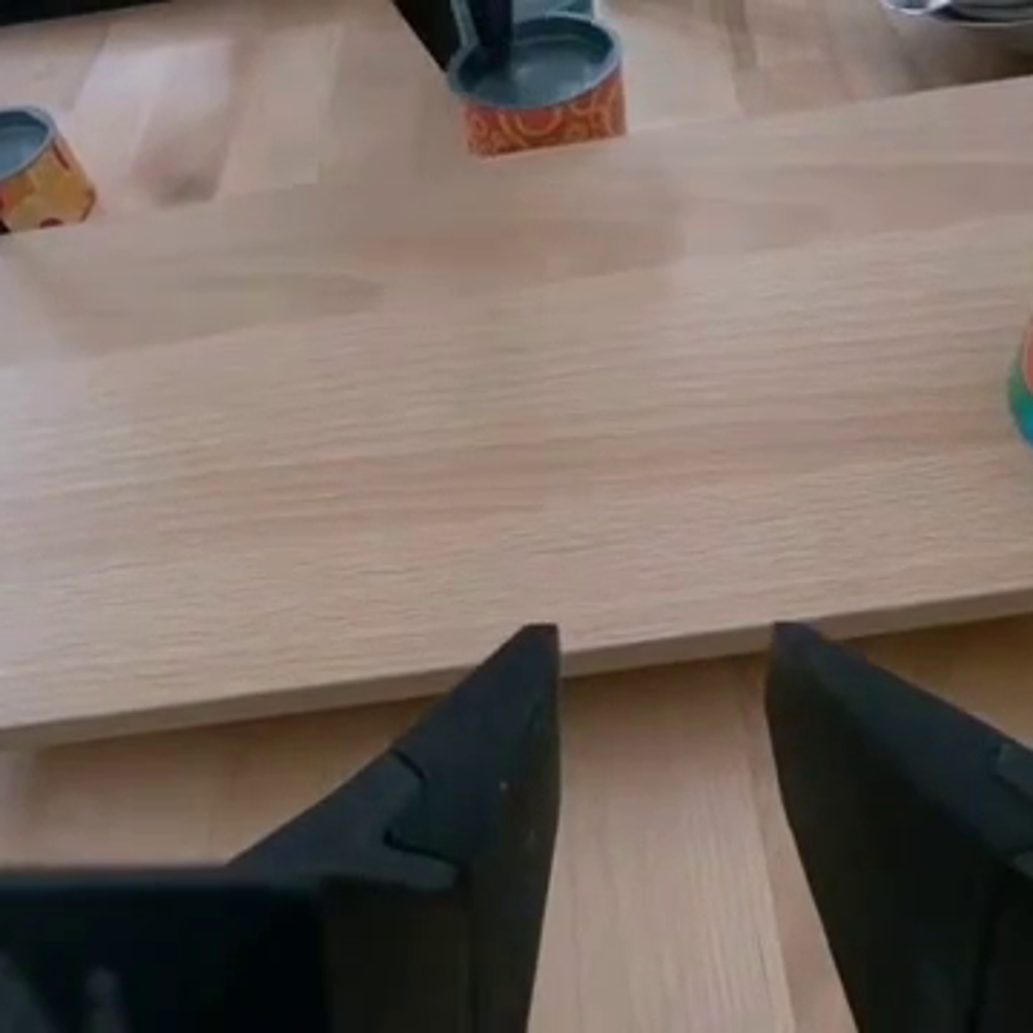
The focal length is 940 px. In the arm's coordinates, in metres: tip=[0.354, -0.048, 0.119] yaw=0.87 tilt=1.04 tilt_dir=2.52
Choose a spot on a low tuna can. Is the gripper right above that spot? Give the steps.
Low tuna can: pixel (543, 101)
Spot straight below the gripper: (706, 960)
Gap right in the image ≈ -0.037 m
Gap up in the image ≈ 0.269 m
Image right, in the arm's axes = (cos(yaw), sin(yaw)) = (cos(0.87), sin(0.87)) = (0.645, 0.764)
Image up, in the arm's axes = (-sin(yaw), cos(yaw)) = (-0.764, 0.645)
Move = gap right · image right + gap up · image up = -0.037 · (0.645, 0.764) + 0.269 · (-0.764, 0.645) = (-0.229, 0.145) m
Target = tip + move = (0.354, -0.048) + (-0.229, 0.145) = (0.125, 0.097) m
Length of the move = √((-0.229)² + 0.145²) = 0.271 m
Lined up (within 0.02 m)? 0.271 ≥ 0.02, so no
